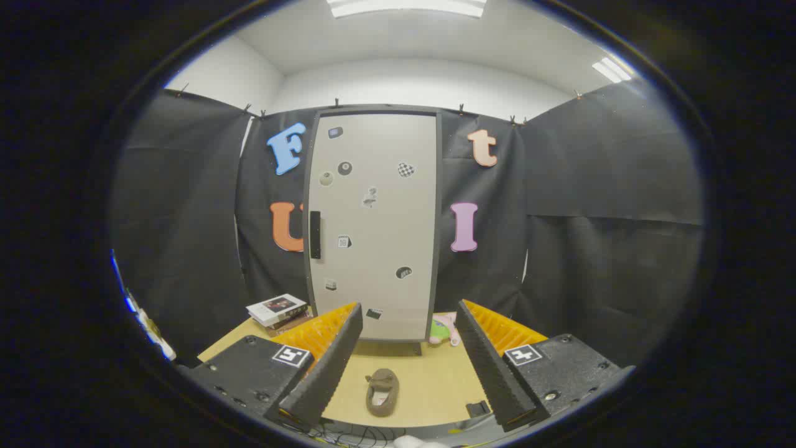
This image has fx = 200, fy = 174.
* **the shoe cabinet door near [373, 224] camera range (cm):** 55.5
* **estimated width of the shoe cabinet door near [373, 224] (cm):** 37.3
